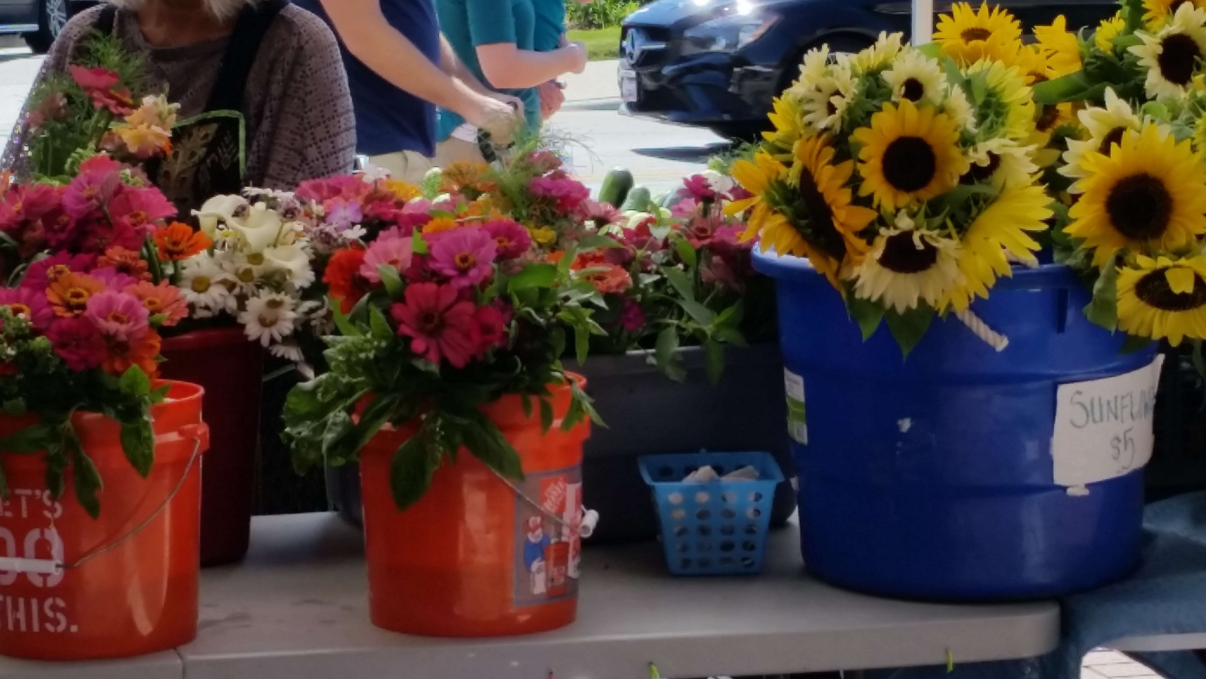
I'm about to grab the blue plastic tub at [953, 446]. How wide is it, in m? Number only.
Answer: 0.512
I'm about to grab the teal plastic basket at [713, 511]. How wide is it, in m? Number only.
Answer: 0.214
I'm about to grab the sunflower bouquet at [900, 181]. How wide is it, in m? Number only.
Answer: 0.409
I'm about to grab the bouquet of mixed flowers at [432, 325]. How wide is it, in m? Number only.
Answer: 0.375
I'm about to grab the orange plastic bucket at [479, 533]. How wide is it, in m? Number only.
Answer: 0.332
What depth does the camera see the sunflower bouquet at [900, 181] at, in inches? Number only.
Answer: 123.8
